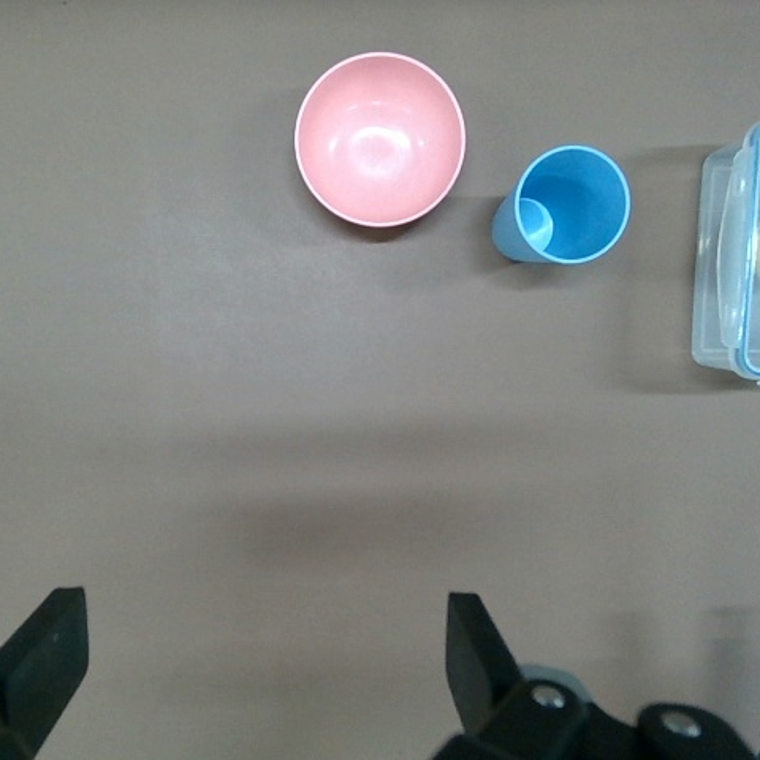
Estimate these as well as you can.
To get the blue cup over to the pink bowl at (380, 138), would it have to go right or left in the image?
Left
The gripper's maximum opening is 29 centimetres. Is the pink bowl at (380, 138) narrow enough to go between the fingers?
Yes
